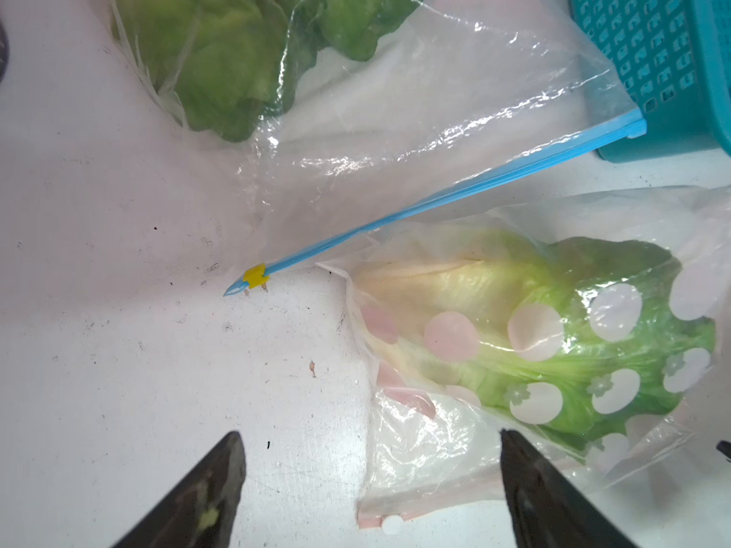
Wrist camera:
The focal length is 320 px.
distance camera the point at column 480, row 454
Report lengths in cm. The point at column 480, row 454 lies at roughly 24.0 cm from the camera.
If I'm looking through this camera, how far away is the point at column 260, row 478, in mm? The distance from the camera to the point at column 260, row 478 is 218 mm.
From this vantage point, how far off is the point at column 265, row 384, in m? The point at column 265, row 384 lies at roughly 0.220 m from the camera.
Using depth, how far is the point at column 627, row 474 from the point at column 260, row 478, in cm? The point at column 627, row 474 and the point at column 260, row 478 are 28.4 cm apart.
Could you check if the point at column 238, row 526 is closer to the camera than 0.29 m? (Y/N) Y
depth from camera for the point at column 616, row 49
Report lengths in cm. The camera sees the point at column 616, row 49 at a depth of 22.7 cm.
